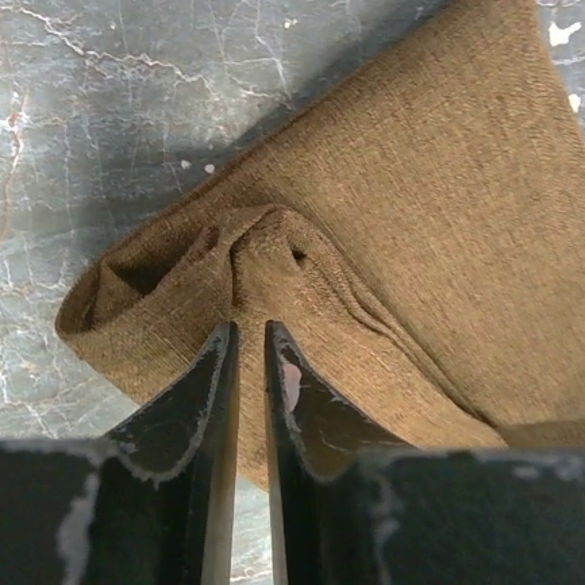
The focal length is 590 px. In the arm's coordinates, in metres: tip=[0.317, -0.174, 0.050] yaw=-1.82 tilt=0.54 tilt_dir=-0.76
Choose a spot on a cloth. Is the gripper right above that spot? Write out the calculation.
Cloth: pixel (405, 230)
Going straight down, the gripper lands at: (231, 301)
Error right in the picture ≈ 0.060 m
Error up in the picture ≈ 0.011 m
Picture right, in the arm's axes = (cos(yaw), sin(yaw)) = (cos(-1.82), sin(-1.82)) = (-0.247, -0.969)
Picture up, in the arm's axes = (-sin(yaw), cos(yaw)) = (0.969, -0.247)
Move = error right * picture right + error up * picture up = 0.060 * (-0.247, -0.969) + 0.011 * (0.969, -0.247) = (-0.004, -0.061) m
Goal = tip + move = (0.317, -0.174) + (-0.004, -0.061) = (0.313, -0.235) m
Distance to move = sqrt((-0.004)^2 + (-0.061)^2) = 0.061 m
Lined up (within 0.02 m)? 0.061 >= 0.02, so no
